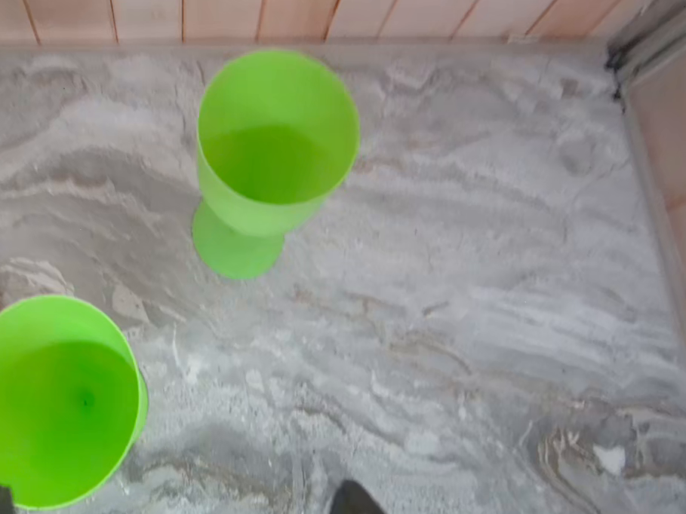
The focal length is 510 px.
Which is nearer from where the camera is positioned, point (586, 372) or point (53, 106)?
point (53, 106)

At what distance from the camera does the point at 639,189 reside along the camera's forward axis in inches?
20.86

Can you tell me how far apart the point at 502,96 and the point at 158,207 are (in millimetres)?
322

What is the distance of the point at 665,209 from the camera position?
55.6 cm

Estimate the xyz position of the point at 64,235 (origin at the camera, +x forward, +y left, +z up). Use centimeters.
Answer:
(36.7, 22.3, 1.5)

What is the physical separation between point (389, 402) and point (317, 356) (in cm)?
5.9

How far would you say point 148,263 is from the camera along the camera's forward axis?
0.383 m

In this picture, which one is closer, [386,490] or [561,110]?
[386,490]

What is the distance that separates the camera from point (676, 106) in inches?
21.58

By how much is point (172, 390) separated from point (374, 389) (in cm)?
15.2

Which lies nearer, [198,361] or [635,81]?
[198,361]

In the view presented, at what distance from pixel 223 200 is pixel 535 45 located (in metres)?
0.392

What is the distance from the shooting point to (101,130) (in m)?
0.398

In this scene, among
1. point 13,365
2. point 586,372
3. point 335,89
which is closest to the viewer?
point 13,365

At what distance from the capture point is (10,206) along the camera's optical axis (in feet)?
1.177

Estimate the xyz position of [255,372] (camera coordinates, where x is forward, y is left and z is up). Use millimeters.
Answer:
(389, 68, -82)

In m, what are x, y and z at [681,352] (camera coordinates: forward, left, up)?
(0.496, -0.239, -0.064)

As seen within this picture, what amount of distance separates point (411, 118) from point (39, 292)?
0.349 m

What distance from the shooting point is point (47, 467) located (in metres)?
0.215

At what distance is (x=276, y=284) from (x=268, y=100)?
16.1 cm

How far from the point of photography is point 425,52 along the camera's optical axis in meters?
0.509

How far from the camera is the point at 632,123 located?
0.553m

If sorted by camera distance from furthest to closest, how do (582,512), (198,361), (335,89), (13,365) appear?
(582,512)
(198,361)
(335,89)
(13,365)
